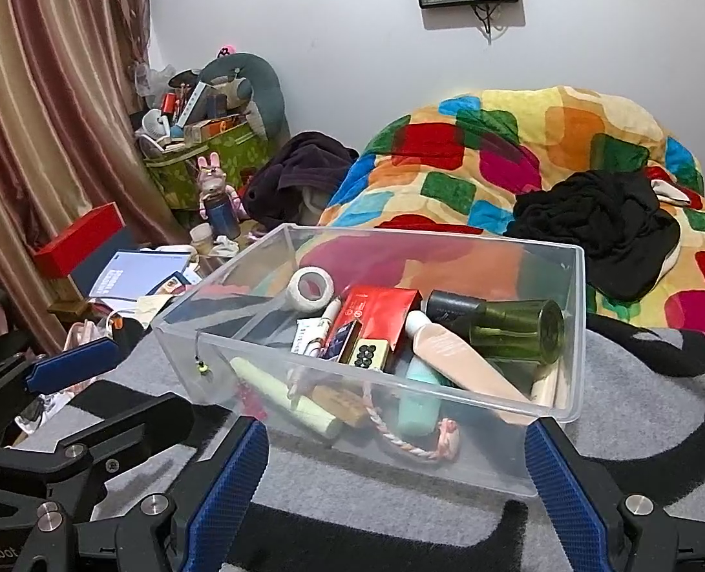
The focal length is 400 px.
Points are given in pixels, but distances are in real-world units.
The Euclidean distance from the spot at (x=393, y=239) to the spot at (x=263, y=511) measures 21.7 centimeters.
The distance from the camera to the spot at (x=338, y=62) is 163.2 centimeters.
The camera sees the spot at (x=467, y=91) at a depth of 152.3 centimeters.
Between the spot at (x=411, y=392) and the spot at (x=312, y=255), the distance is 21.9 centimeters.
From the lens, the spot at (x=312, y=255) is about 36.0 centimeters away.
